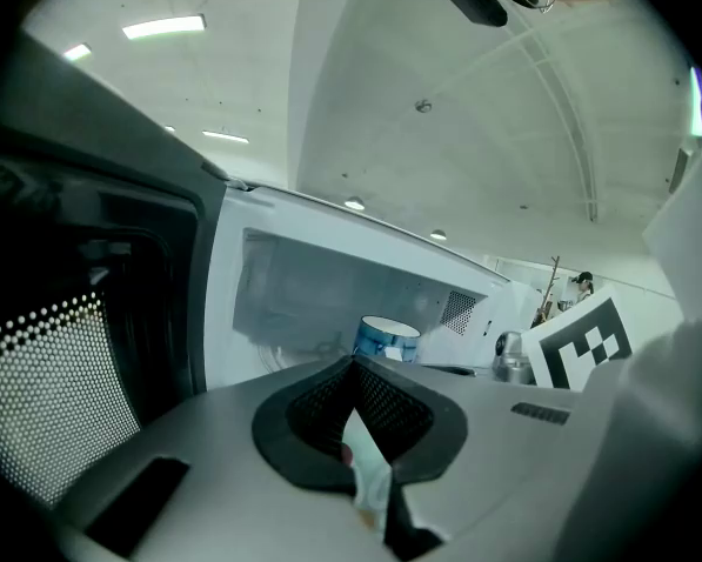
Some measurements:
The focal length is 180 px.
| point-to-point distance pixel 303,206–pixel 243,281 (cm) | 22 |
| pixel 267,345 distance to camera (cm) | 26 |
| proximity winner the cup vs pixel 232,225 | pixel 232,225 |
